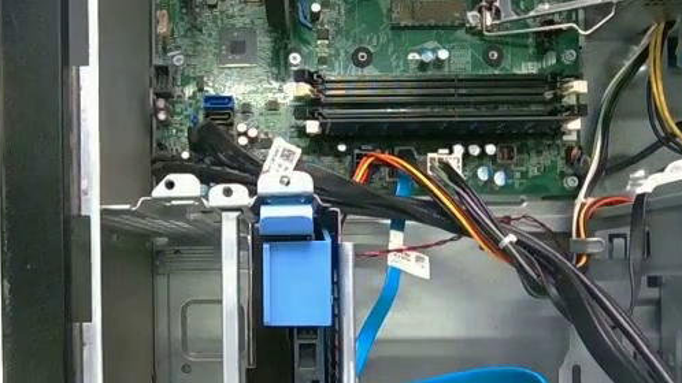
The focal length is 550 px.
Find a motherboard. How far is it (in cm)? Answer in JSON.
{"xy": [343, 47], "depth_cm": 30.9}
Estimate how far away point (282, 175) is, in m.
0.169
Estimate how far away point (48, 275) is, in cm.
15.4
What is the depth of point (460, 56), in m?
0.308
